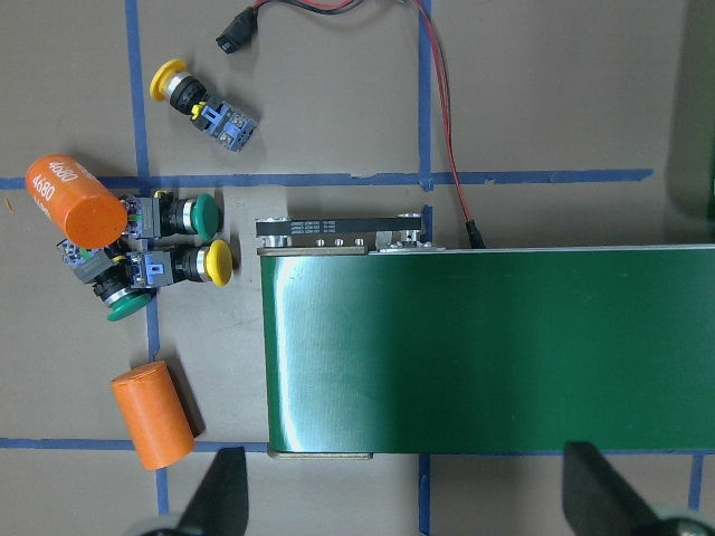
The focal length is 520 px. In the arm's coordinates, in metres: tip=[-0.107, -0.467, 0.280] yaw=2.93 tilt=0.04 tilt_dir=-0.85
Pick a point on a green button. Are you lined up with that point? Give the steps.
Green button: at (202, 216)
Where the gripper would land: (389, 323)
Error right in the picture ≈ -0.147 m
Error up in the picture ≈ 0.081 m
Picture right, in the arm's axes = (cos(yaw), sin(yaw)) = (cos(2.93), sin(2.93)) = (-0.978, 0.210)
Picture up, in the arm's axes = (-sin(yaw), cos(yaw)) = (-0.210, -0.978)
Move = error right × picture right + error up × picture up = -0.147 × (-0.978, 0.210) + 0.081 × (-0.210, -0.978) = (0.127, -0.110) m
New position = tip + move = (-0.107, -0.467) + (0.127, -0.110) = (0.020, -0.577) m
Distance to move = √(0.127² + (-0.110)²) = 0.168 m
Lined up (within 0.02 m)? 0.168 ≥ 0.02, so no
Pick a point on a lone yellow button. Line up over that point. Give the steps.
Lone yellow button: at (180, 82)
Where the gripper would land: (389, 323)
Error right in the picture ≈ -0.157 m
Error up in the picture ≈ 0.184 m
Picture right, in the arm's axes = (cos(yaw), sin(yaw)) = (cos(2.93), sin(2.93)) = (-0.978, 0.210)
Picture up, in the arm's axes = (-sin(yaw), cos(yaw)) = (-0.210, -0.978)
Move = error right × picture right + error up × picture up = -0.157 × (-0.978, 0.210) + 0.184 × (-0.210, -0.978) = (0.115, -0.213) m
New position = tip + move = (-0.107, -0.467) + (0.115, -0.213) = (0.008, -0.680) m
Distance to move = √(0.115² + (-0.213)²) = 0.242 m
Already lined up (within 0.02 m)? 0.242 ≥ 0.02, so no
